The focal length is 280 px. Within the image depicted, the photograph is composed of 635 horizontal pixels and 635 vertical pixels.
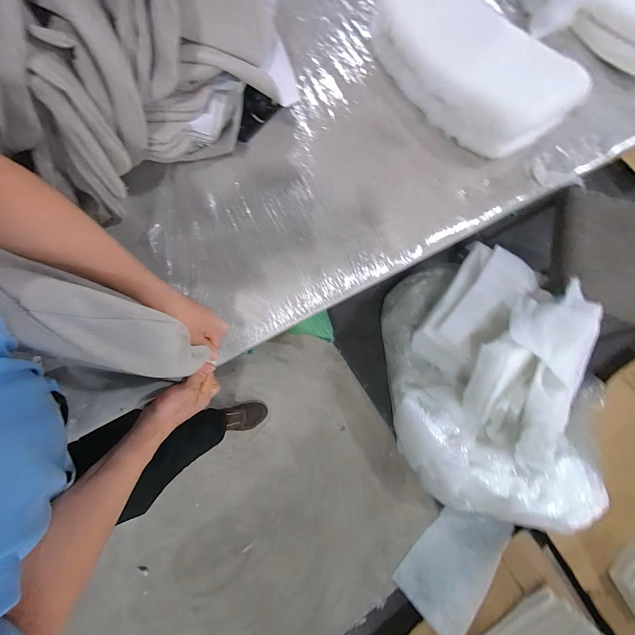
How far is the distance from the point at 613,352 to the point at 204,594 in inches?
76.81

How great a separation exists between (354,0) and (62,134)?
32.04 inches

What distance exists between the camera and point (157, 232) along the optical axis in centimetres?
52.9

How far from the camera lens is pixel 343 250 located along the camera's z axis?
0.563 metres

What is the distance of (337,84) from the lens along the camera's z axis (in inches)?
26.89

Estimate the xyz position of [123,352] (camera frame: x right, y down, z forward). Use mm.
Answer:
(-219, 39, 314)

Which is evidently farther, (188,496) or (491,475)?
(188,496)

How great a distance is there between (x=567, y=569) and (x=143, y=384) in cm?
153.7

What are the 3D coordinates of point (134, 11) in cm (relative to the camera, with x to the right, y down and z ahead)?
(-20.6, -34.4, 31.3)

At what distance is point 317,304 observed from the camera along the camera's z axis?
57.6cm

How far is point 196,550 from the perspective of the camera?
109.2cm

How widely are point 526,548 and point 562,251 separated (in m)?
1.149

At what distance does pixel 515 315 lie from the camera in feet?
2.759

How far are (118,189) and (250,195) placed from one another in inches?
9.11

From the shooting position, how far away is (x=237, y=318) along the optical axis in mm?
532

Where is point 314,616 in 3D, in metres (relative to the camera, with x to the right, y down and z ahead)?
(-0.011, 1.143, 1.064)

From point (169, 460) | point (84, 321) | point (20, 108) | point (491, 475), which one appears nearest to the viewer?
point (84, 321)

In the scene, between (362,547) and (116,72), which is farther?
(362,547)

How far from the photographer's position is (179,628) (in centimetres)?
102.6

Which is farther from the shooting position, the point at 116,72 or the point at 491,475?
the point at 491,475

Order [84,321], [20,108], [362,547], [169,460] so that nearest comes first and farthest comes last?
[84,321], [20,108], [169,460], [362,547]

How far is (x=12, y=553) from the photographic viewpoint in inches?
7.10

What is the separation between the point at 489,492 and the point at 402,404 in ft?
1.174
